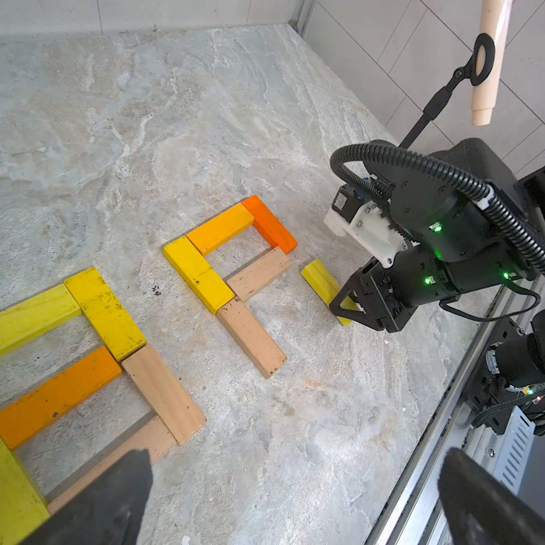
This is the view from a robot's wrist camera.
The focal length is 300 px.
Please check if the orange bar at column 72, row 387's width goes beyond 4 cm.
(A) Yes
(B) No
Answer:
B
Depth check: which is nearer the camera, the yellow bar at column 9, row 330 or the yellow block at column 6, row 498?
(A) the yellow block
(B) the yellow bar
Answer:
A
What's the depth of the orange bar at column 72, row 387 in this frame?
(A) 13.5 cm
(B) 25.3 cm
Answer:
B
